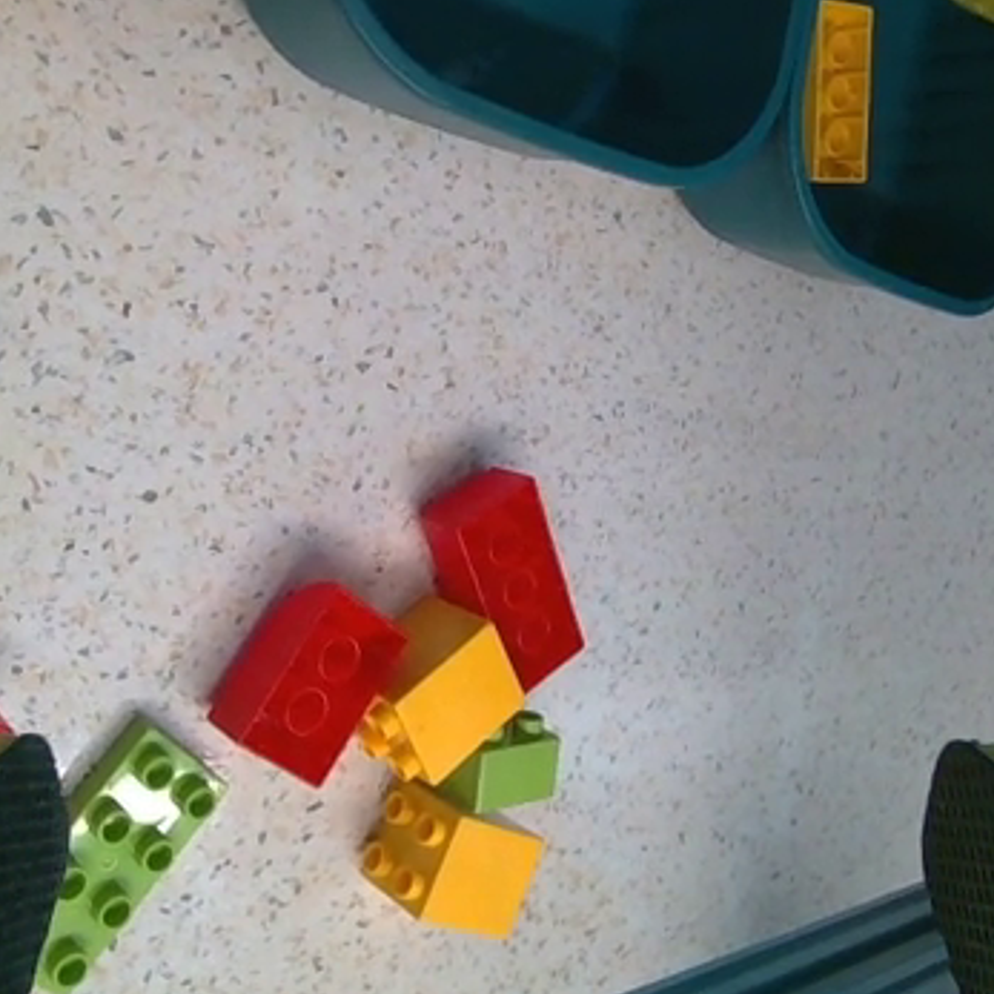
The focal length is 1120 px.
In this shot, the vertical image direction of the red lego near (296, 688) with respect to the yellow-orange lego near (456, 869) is up.
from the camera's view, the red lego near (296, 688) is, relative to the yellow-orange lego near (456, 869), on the left.
